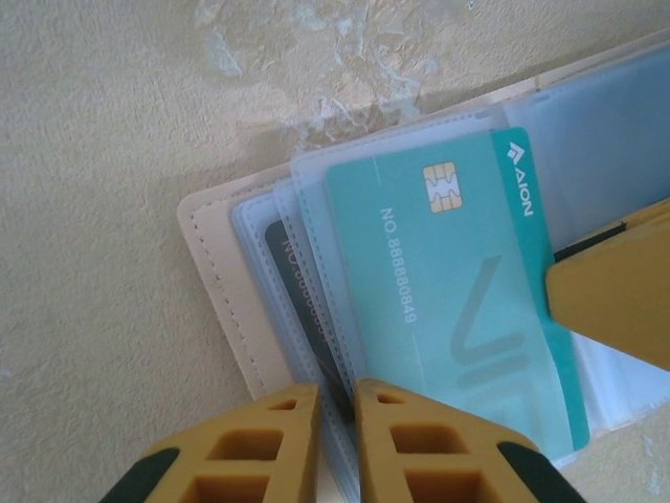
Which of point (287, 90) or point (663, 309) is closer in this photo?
point (663, 309)

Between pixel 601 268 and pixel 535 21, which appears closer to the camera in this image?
pixel 601 268

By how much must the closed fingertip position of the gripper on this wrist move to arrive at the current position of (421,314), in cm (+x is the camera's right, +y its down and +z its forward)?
(2.1, -1.9, 0.2)

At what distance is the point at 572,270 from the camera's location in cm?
9.7

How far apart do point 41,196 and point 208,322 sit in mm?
47

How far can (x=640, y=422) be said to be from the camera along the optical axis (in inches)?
4.95

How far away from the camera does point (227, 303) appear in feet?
0.327

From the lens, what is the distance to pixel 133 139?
0.313 ft

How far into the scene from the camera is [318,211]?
0.091 metres

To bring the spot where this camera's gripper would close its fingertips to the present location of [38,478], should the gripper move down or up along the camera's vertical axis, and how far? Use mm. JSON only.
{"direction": "down", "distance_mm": 18}

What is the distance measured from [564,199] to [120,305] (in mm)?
118

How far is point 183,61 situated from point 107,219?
0.042m

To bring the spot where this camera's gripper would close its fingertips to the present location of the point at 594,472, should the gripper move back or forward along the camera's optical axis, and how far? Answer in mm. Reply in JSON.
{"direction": "forward", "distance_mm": 28}

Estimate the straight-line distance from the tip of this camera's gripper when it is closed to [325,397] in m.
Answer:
0.003

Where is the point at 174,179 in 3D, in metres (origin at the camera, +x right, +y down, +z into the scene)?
(-0.038, -0.017, 0.097)

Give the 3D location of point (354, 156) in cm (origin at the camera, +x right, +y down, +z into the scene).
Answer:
(0.6, -2.2, 9.6)

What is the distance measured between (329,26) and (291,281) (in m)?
0.067

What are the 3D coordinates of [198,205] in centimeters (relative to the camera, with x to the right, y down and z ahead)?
(-3.2, -1.0, 9.8)

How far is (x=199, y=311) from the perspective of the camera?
0.099 m

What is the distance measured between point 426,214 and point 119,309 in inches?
2.97

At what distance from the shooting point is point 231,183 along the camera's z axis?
0.100 m

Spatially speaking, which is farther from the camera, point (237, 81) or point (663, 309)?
point (237, 81)

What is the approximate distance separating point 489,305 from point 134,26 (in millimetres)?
108

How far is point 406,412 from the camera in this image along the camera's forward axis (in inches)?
2.95

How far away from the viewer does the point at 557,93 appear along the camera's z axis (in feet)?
0.363
